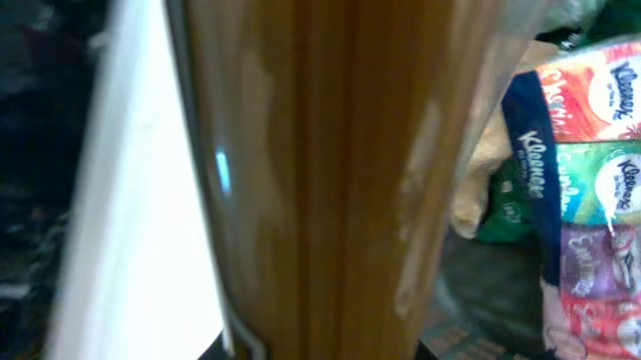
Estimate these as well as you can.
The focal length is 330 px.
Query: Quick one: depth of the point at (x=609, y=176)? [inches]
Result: 7.3 inches.
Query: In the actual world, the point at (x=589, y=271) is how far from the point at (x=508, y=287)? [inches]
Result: 5.8 inches.
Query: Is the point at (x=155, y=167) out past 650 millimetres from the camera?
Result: No.
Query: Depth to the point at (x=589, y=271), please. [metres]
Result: 0.207 metres.
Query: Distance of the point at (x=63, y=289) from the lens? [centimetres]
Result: 27.4 centimetres.
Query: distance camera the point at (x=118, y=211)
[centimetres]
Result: 27.0 centimetres.
